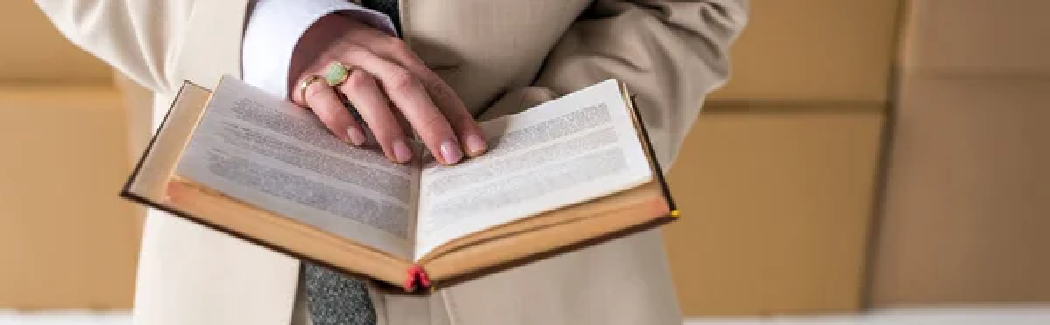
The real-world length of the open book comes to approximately 260 mm.
